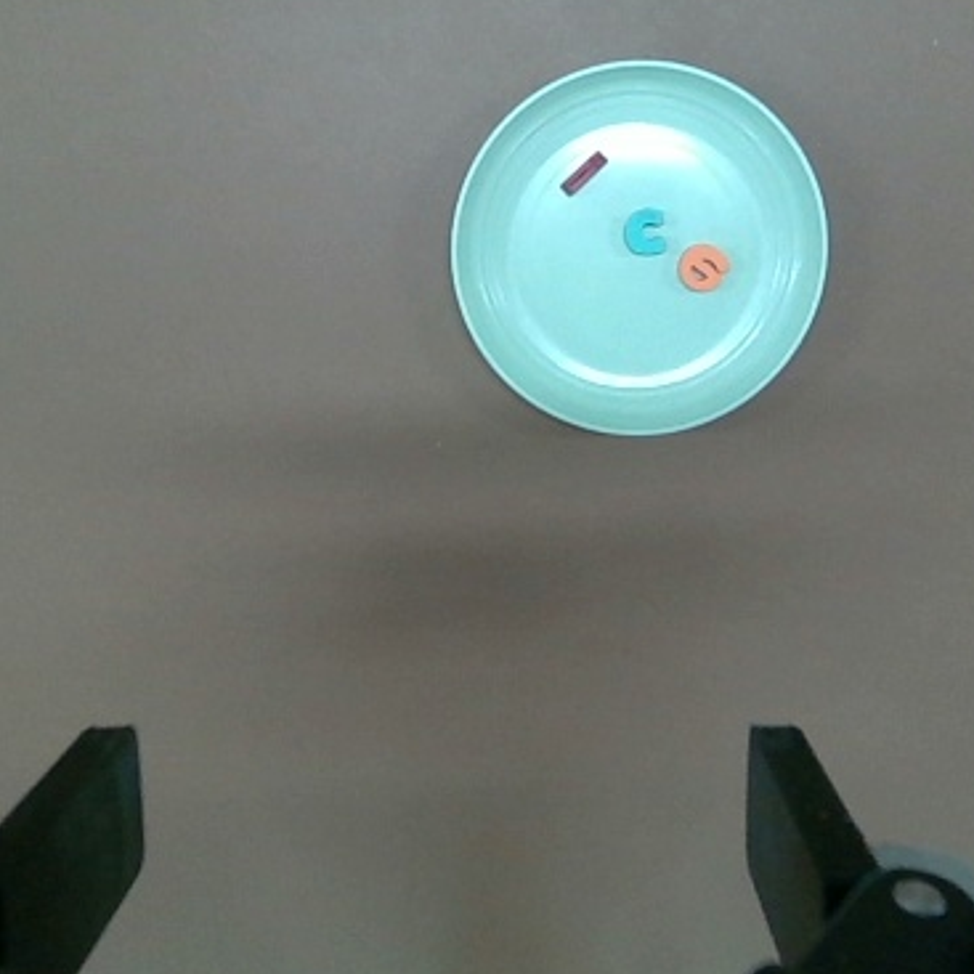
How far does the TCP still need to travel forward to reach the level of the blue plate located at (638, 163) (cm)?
39.9 cm.
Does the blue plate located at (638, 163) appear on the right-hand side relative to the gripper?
Yes.
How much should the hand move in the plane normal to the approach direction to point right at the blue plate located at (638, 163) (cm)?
Right: 7.7 cm, up: 13.3 cm.
